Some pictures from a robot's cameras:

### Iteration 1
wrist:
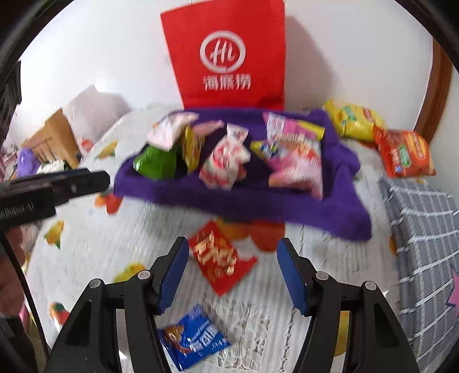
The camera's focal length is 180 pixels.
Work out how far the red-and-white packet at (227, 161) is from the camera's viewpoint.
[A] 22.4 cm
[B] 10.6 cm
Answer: A
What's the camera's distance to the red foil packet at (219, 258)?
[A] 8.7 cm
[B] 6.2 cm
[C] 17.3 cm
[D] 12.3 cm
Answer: C

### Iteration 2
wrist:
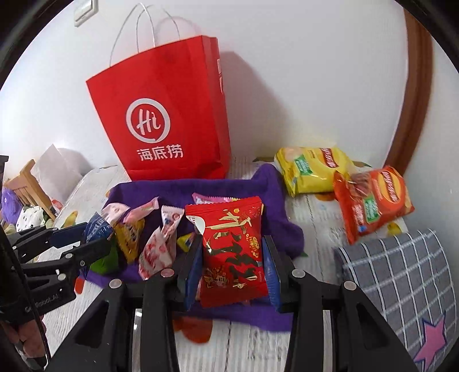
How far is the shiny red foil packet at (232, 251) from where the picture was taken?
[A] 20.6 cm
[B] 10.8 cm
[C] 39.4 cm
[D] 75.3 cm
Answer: B
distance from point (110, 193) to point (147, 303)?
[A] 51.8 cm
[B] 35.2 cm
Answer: B
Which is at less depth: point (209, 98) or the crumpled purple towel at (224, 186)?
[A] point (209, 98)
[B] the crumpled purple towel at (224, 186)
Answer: A
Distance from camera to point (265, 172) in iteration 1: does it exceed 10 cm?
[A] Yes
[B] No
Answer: A
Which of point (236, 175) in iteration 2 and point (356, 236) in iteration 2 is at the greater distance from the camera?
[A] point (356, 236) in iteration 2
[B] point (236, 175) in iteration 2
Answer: B
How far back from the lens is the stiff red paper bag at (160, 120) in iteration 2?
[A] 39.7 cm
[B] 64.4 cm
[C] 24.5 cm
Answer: C
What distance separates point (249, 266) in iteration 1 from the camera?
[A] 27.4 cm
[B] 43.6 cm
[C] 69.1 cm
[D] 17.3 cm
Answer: D
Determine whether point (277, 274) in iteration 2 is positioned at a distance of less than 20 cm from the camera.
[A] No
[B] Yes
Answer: B
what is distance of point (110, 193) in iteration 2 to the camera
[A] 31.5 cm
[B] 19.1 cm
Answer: A
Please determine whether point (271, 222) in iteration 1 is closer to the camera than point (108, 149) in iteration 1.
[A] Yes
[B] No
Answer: A
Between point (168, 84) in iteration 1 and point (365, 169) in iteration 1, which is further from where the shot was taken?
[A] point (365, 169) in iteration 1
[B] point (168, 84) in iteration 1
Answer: B
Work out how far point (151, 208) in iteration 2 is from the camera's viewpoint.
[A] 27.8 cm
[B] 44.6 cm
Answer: A
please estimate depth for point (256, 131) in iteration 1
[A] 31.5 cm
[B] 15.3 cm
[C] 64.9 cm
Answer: A
